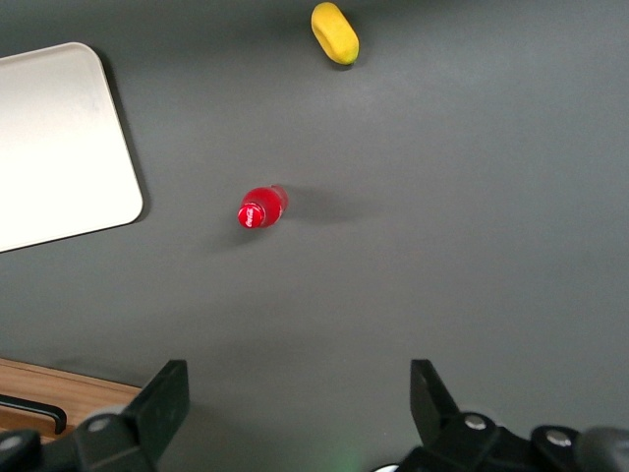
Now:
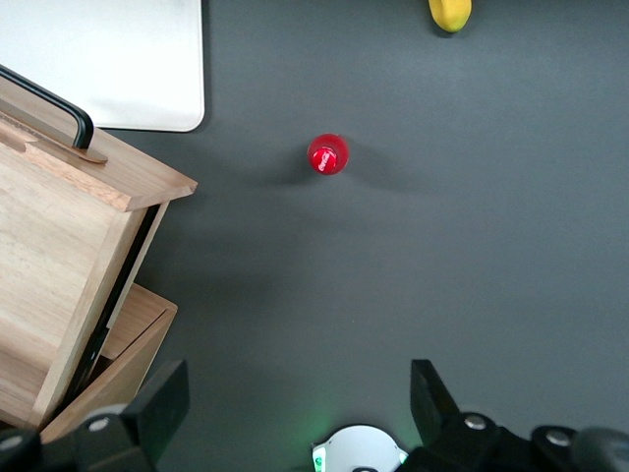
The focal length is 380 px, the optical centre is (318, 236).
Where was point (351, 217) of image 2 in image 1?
[310, 259]
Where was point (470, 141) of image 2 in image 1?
[400, 155]
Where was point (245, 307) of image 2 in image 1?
[233, 378]
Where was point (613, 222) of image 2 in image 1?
[565, 193]
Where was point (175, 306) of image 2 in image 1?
hidden
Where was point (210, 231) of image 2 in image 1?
[178, 311]
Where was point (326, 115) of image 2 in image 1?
[257, 170]
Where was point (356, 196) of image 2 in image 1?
[309, 237]
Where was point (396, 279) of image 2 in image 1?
[374, 308]
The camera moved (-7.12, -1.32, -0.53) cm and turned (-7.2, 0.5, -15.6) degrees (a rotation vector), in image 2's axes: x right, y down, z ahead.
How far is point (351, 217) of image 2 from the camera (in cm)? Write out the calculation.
Match in image 1: (310, 259)
Lens distortion: small
With the camera's turn undone = (310, 259) rotated by (7.2, -0.5, 15.6) degrees = (307, 208)
Parallax in x = 307 − 351 = -44 px
Pixels from centre = 307 − 318 = -11 px
Depth = (focal length × move right − pixels from centre × move ahead) ÷ parallax = (380 × (-7.12) − (-11) × (-0.53)) ÷ (-44) = (-2705.6 − 5.83) ÷ (-44) = -2711.43 ÷ (-44) = 61.6 cm
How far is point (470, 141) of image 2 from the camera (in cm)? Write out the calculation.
Match in image 1: (400, 155)
Lens distortion: small
With the camera's turn undone = (400, 155) rotated by (7.2, -0.5, 15.6) degrees = (425, 130)
Parallax in x = 425 − 470 = -45 px
Pixels from centre = 425 − 318 = 107 px
Depth = (focal length × move right − pixels from centre × move ahead) ÷ parallax = (380 × (-7.12) − 107 × (-0.53)) ÷ (-45) = (-2705.6 − (-56.71)) ÷ (-45) = -2648.89 ÷ (-45) = 58.9 cm
